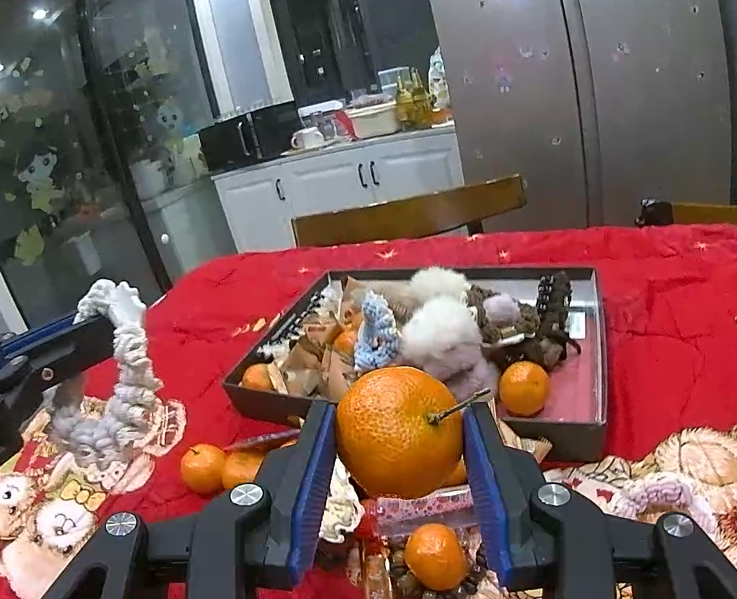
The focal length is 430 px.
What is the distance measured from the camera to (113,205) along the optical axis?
169.3cm

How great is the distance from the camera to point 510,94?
3.651ft

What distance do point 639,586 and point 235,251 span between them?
2.567m

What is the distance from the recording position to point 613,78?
0.964 metres

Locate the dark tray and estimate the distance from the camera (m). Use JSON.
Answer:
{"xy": [595, 430], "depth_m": 0.227}

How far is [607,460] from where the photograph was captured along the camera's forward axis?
0.770 feet

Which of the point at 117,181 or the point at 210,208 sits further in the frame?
the point at 210,208

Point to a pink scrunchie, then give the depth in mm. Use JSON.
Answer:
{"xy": [665, 496], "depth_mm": 182}

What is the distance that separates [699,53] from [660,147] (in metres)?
0.337

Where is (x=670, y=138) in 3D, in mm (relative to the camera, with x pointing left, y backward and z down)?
(-885, -975, -484)

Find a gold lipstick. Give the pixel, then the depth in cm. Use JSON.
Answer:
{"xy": [379, 587], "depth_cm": 20.0}

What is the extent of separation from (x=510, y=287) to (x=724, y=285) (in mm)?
251

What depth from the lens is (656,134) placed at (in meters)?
0.987

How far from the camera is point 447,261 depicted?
1.839ft

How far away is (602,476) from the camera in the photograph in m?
0.226

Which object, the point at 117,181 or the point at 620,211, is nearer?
the point at 620,211

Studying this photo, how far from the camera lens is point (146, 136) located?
6.016 ft

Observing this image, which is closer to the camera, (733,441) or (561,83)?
(733,441)

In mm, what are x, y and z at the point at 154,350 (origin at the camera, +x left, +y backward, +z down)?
(294, -536, 69)

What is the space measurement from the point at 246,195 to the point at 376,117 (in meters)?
0.783
